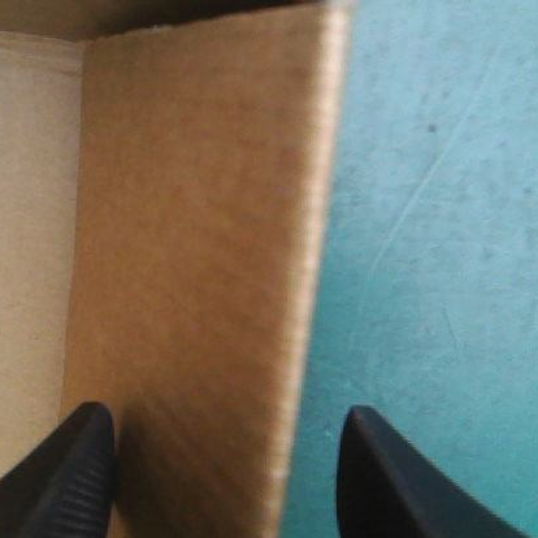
To reach the teal-green cover at (476, 308), the hand has to go right.
Looking through the wrist camera, the vertical separation between the gripper's forward line and the teal-green cover at (476, 308) is 0.003 meters up.
The approach-axis offset between the TCP and the teal-green cover at (476, 308) is 0.063 meters.
